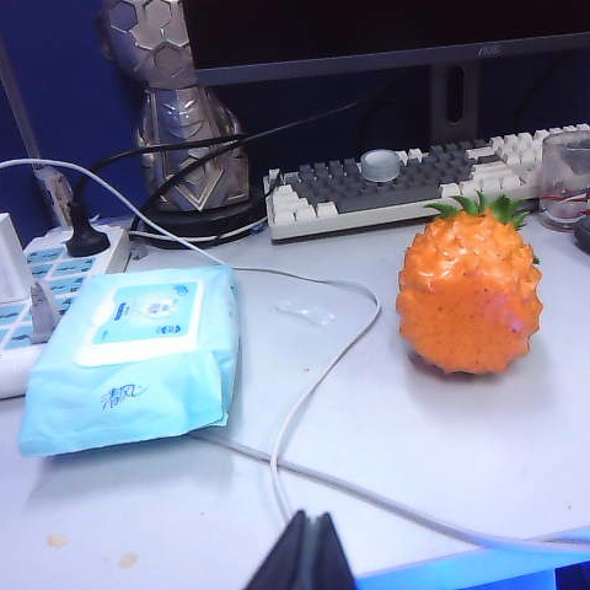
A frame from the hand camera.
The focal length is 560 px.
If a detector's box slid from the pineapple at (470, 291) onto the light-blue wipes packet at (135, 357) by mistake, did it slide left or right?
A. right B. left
B. left

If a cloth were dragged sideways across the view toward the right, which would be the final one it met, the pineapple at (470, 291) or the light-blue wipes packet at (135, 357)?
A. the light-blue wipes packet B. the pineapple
B. the pineapple

